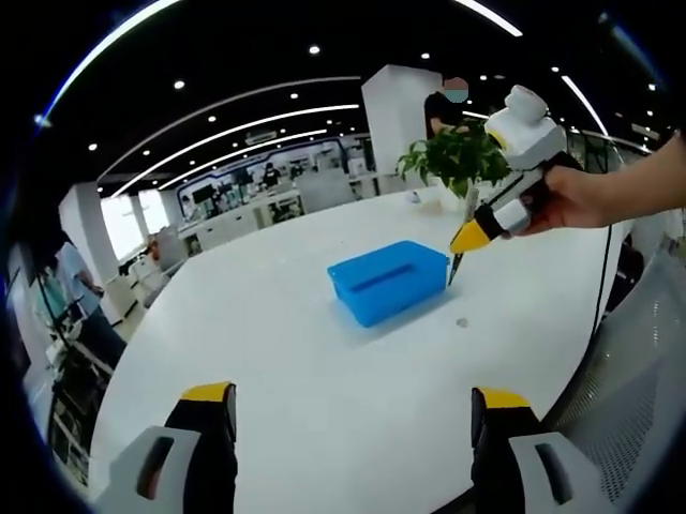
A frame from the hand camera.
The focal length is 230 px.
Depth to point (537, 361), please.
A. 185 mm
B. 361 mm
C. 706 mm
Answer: A. 185 mm
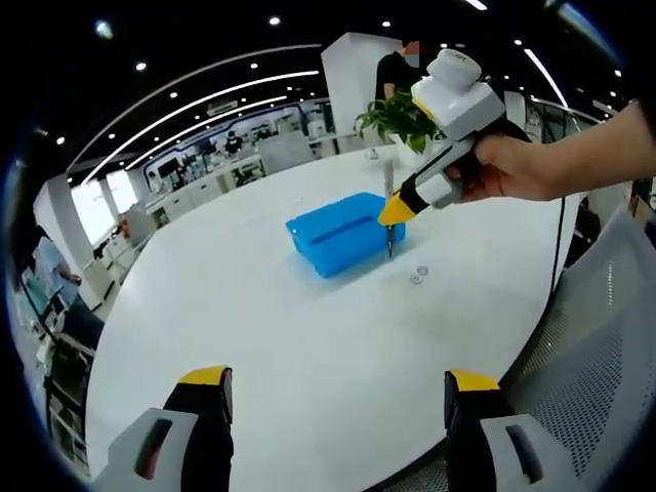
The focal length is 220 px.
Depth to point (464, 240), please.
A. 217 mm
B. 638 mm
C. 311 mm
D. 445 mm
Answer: C. 311 mm
